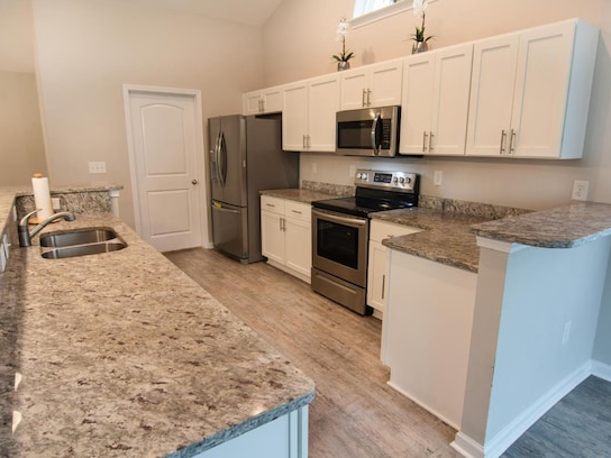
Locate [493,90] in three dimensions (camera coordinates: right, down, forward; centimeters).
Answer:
(121, -89, 249)

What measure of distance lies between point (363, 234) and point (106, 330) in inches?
89.1

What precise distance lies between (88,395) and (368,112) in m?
2.96

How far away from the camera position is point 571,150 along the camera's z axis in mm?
2322

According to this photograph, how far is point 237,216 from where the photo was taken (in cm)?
462

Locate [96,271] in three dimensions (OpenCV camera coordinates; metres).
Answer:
(-0.86, 0.17, 1.62)

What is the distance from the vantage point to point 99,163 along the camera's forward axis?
4.41 m

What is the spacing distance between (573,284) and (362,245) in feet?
4.75

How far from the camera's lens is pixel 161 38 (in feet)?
15.0

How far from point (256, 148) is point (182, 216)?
146 cm

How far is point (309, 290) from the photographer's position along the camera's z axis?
12.7ft

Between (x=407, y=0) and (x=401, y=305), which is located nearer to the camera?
(x=401, y=305)

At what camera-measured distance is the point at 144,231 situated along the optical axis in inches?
192

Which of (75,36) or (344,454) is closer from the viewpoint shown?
(344,454)

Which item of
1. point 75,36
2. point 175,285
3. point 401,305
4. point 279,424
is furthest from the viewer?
point 75,36

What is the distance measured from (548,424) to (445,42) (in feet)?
9.00

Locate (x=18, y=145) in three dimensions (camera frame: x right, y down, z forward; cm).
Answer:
(-424, -124, 584)

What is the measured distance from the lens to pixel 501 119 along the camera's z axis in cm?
248

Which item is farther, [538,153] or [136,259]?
[538,153]

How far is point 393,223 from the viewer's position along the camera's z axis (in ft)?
9.35

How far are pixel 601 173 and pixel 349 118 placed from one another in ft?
6.25

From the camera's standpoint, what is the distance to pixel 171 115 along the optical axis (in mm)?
4845

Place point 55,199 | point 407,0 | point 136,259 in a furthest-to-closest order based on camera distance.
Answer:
point 407,0, point 55,199, point 136,259
